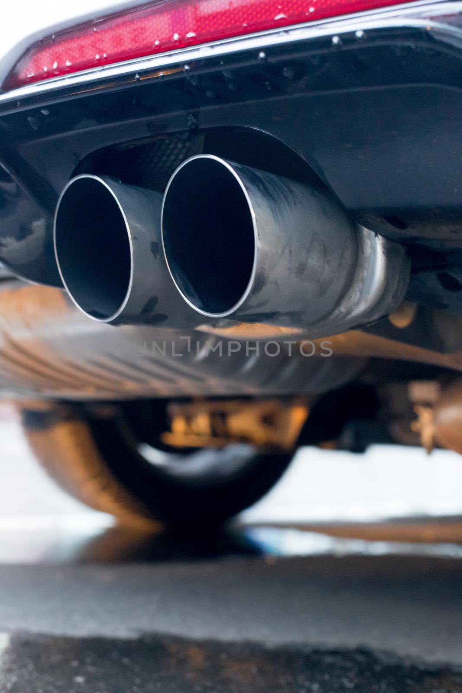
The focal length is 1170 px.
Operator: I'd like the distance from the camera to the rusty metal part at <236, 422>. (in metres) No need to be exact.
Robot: 1.84 m
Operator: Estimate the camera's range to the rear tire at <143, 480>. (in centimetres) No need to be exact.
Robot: 194 cm
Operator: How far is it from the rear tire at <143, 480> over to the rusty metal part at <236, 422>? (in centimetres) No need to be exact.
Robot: 21 cm
